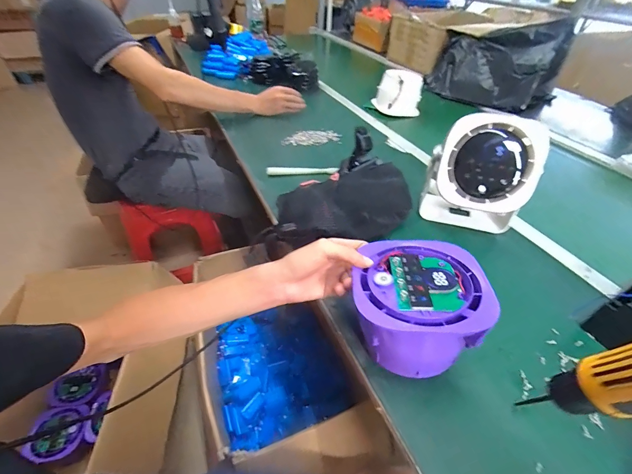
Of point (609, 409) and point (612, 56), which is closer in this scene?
point (609, 409)

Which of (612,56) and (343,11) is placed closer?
(612,56)

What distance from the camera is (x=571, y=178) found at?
702mm

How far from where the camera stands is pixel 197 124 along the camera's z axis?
163.9cm

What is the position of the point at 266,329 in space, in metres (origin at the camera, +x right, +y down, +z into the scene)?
(-0.169, 0.312, 1.048)

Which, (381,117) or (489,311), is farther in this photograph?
(381,117)

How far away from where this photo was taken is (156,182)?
0.95 m

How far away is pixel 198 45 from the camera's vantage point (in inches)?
55.73

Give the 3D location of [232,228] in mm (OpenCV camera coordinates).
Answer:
(-403, -42, 1498)

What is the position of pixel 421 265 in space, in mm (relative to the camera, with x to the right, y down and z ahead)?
(119, 32, 350)

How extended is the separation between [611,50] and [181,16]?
2.04 metres

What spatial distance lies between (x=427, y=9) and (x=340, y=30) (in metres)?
0.60

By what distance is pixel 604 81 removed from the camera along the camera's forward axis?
1334 millimetres

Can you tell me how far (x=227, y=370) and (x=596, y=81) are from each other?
188.5 cm

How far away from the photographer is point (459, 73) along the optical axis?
1.08 m

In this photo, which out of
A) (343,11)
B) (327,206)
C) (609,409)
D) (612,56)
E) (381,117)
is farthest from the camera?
(343,11)

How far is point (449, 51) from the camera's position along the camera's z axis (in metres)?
1.11

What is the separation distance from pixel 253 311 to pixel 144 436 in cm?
49.5

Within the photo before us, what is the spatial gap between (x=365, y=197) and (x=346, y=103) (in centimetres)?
63.5

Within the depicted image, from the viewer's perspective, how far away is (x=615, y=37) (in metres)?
1.28

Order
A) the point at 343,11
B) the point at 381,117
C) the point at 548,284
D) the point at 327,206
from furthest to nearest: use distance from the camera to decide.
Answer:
1. the point at 343,11
2. the point at 381,117
3. the point at 548,284
4. the point at 327,206

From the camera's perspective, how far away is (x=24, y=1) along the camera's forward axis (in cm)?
187.1

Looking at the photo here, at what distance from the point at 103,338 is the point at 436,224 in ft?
1.80
